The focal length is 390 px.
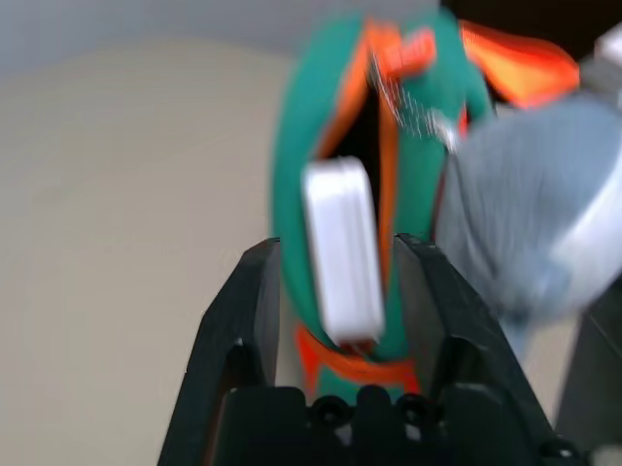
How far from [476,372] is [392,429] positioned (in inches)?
1.04

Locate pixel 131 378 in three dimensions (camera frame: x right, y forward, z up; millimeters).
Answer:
(-138, 293, -110)

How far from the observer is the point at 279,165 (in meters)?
0.184

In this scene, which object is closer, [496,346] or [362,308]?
[496,346]

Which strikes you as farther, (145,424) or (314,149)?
(145,424)

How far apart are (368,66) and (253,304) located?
13.2 centimetres

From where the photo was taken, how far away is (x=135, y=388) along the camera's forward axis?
0.940 ft

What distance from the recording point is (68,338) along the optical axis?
0.316 metres

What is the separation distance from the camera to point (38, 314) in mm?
332

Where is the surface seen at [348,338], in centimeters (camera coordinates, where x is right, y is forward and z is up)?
(1.8, 18.4, -4.9)

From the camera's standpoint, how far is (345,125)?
174 millimetres

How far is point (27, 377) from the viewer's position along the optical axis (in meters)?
0.289

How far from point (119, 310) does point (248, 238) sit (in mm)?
146

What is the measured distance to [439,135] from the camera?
15.6 cm

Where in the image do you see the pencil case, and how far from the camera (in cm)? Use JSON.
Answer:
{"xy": [342, 242], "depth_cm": 17.0}

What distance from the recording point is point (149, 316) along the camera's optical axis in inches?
13.23

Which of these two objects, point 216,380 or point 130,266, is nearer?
point 216,380
